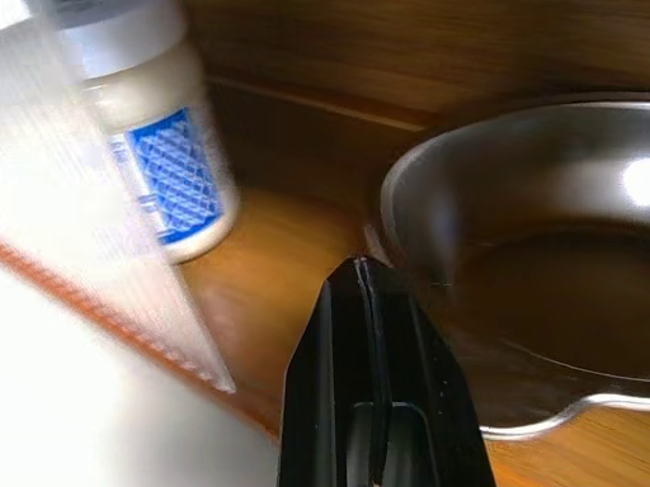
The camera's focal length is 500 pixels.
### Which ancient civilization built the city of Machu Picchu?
The Inca

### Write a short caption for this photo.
A robot's-eye view of a wooden surface with a metal vessel and a bottle.

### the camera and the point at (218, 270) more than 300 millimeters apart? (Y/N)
N.

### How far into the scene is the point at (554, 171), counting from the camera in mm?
212 millimeters.

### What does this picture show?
A black gripper points toward a shiny metal pan or bowl on a wooden surface, with a blurry white-capped bottle with a blue label and a translucent sheet-like object to the left.

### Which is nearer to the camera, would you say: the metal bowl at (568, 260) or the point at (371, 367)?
The point at (371, 367).

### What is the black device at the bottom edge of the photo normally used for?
Gripping and picking up objects

